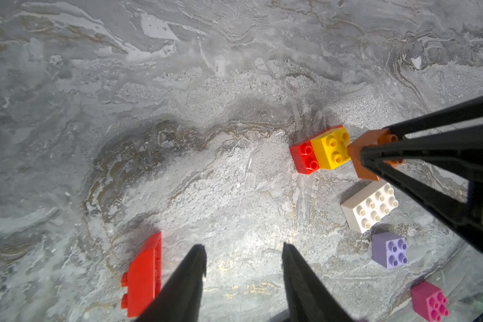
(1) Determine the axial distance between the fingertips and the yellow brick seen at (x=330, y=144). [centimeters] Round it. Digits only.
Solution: 10
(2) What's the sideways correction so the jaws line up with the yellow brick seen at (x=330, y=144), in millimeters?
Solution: right 86
